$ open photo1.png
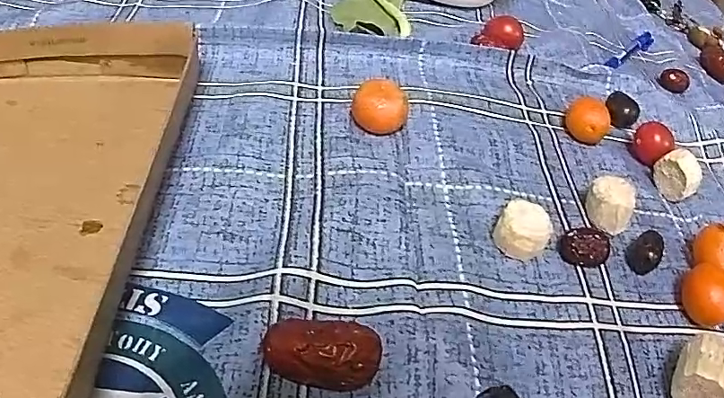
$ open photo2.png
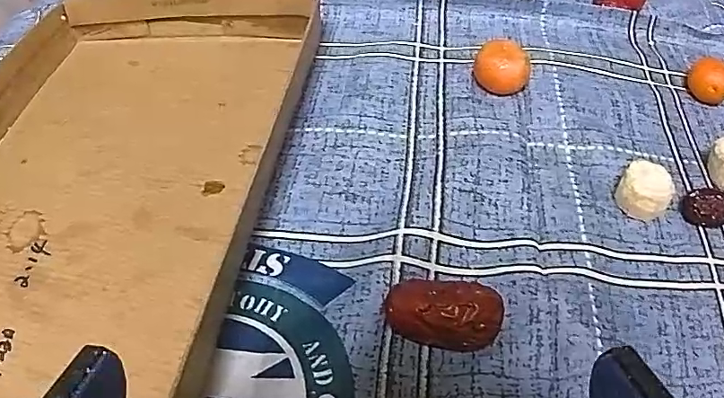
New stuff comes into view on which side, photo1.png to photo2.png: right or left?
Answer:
left
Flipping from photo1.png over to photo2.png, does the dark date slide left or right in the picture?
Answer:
right
